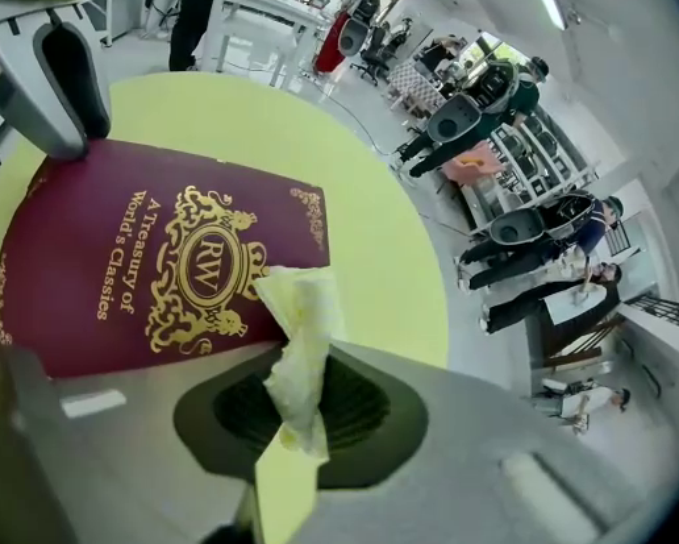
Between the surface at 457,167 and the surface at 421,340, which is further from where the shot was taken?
the surface at 457,167
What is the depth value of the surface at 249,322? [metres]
0.11 metres
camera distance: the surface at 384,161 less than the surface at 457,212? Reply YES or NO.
YES
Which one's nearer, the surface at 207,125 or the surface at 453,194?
the surface at 207,125
